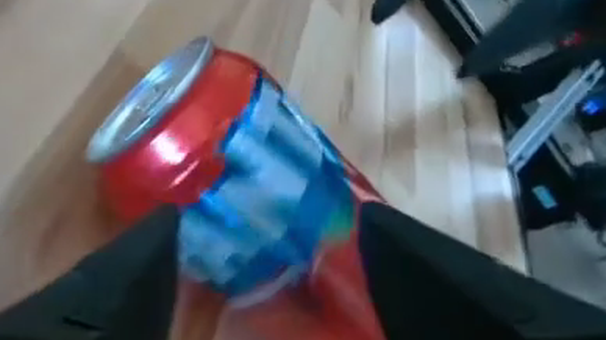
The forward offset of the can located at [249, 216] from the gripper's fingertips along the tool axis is 1.1in.
